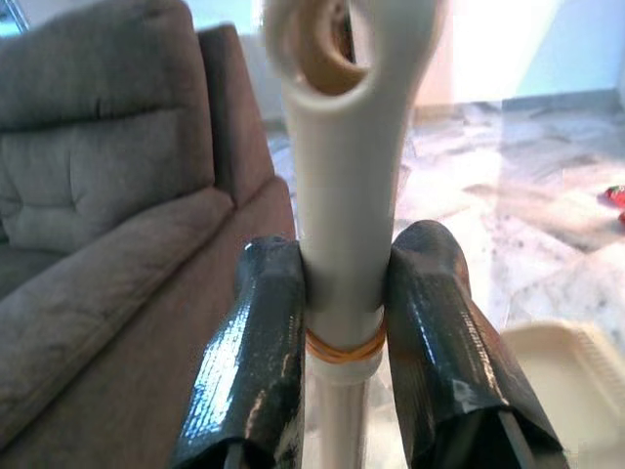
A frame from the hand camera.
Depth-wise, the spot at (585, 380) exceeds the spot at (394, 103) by 37.8 centimetres.
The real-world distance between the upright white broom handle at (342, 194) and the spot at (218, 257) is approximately 79.4 centimetres.
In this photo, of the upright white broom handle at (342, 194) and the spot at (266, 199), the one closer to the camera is the upright white broom handle at (342, 194).
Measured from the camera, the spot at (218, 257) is 83.6 centimetres away.
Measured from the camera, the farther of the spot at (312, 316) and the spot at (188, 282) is the spot at (188, 282).
